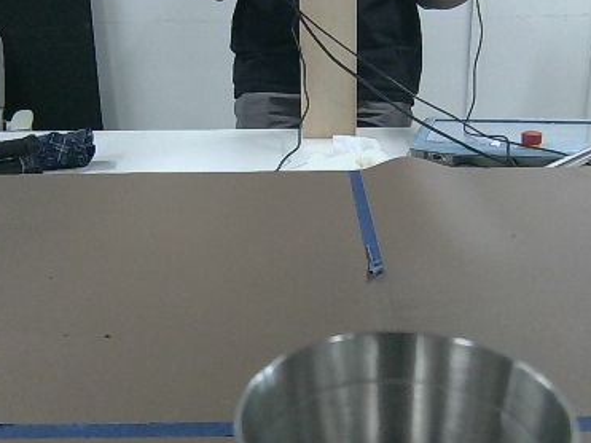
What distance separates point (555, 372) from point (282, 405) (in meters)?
0.251

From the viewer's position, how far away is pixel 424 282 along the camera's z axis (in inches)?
17.25

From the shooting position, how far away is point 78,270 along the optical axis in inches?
18.50

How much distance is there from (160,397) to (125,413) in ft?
0.058

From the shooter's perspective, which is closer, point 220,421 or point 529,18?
point 220,421

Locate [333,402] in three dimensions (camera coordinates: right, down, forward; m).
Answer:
(0.007, 0.032, 0.129)

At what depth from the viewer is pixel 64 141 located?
109.3 centimetres

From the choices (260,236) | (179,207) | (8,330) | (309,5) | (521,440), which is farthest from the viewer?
(309,5)

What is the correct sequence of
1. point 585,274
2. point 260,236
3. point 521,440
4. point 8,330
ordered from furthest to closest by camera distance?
point 260,236
point 585,274
point 8,330
point 521,440

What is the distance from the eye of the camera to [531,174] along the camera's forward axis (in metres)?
0.653

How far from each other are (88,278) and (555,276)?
28.3 cm

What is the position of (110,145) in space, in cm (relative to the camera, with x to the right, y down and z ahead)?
(-31.3, -12.8, 126.6)

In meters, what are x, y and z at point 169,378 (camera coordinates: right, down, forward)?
(-0.058, 0.072, 0.341)

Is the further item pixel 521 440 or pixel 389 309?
pixel 389 309

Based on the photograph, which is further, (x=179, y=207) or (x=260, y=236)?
(x=179, y=207)

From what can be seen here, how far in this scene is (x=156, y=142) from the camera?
4.177ft

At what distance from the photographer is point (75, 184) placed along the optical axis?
0.662 metres

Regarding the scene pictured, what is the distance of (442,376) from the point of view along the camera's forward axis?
0.417 feet

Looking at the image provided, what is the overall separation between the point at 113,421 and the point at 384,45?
1.349m

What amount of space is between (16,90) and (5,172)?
4.931 feet

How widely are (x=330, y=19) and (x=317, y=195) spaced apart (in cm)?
68.4

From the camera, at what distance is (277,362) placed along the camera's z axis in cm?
12.0

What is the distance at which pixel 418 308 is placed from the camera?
406 mm
